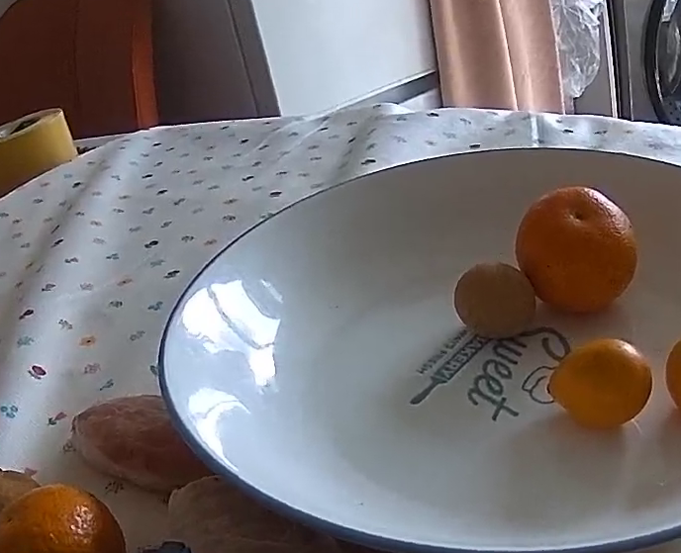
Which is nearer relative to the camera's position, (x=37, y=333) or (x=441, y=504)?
(x=441, y=504)

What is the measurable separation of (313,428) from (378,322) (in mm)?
60

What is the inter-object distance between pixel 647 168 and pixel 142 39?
93.7 cm

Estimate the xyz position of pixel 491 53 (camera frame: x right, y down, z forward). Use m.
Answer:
(0.253, -0.379, 1.187)

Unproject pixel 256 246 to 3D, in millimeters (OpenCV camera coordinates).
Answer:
(-30, -11, 269)

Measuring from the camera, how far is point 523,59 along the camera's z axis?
1.230 m

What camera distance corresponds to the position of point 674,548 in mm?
161

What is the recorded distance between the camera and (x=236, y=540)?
5.39 inches

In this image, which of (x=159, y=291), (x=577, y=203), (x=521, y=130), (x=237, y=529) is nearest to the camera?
(x=237, y=529)

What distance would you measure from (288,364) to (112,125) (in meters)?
0.937

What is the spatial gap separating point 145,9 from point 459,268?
95.0 cm

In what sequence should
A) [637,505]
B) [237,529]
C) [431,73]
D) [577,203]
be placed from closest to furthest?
1. [237,529]
2. [637,505]
3. [577,203]
4. [431,73]

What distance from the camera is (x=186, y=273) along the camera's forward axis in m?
0.340

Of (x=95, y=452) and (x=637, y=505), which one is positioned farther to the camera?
(x=95, y=452)

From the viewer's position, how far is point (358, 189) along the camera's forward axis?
29.4cm

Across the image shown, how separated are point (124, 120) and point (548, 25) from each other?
734 mm

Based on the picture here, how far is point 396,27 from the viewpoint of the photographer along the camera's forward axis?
3.736 feet

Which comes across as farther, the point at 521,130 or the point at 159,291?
the point at 521,130

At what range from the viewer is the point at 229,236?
367 mm

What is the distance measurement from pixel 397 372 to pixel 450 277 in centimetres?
5.6

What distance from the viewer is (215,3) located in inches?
39.85

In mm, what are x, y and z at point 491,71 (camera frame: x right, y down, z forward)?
(255, -351, 1203)

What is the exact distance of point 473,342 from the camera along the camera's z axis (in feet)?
0.797
